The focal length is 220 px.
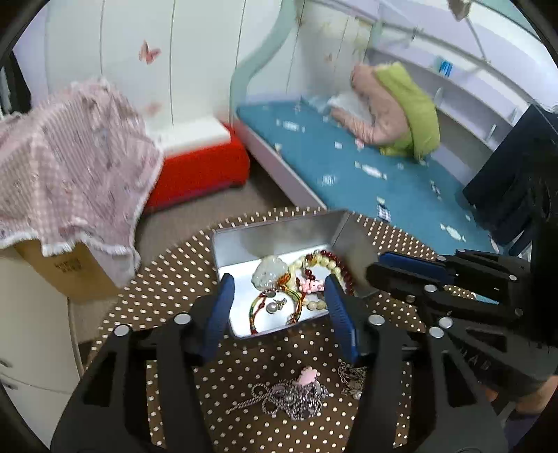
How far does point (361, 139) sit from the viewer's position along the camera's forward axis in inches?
44.57

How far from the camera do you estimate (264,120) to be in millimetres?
1126

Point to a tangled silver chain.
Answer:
[289, 397]

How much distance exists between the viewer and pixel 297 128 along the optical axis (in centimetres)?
110.8

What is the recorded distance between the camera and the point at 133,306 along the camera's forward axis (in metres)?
0.180

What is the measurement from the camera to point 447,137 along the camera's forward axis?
3.562 feet

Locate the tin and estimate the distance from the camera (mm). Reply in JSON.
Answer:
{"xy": [276, 235], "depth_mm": 212}

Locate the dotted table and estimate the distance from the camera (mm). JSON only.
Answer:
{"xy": [167, 279], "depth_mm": 210}

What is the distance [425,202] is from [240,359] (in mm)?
1049

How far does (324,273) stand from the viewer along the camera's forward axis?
0.241 metres

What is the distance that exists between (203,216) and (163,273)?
3.310 ft

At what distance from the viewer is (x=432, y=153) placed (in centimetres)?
125.3

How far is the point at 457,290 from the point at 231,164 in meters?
1.158

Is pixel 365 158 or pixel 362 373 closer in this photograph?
pixel 362 373

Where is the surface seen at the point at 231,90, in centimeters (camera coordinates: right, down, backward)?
(-29.3, -83.3, -112.0)

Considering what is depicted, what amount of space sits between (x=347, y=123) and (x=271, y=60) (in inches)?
25.29

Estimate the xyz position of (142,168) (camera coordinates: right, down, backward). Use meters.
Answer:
(-0.648, -0.265, -0.843)

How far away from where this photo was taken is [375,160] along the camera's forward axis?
40.14 inches

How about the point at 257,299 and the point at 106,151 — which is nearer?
the point at 257,299

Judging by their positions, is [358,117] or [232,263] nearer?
[232,263]
